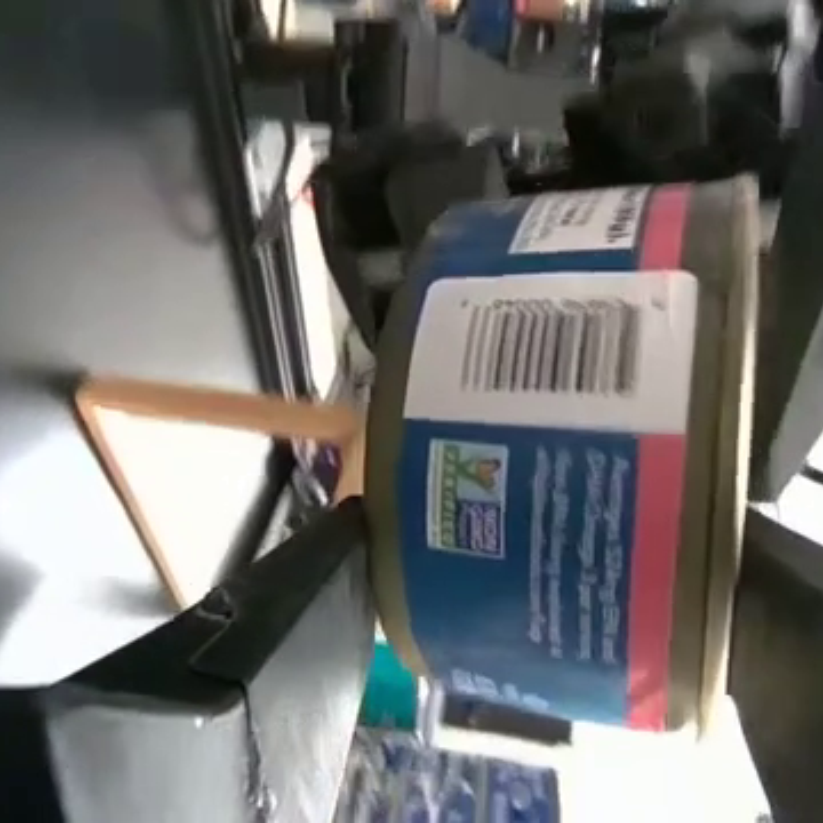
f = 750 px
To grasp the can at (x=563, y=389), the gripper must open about 1.8 in.
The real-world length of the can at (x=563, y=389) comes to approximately 2.8 in.
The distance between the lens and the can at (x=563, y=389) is 3.5 in.
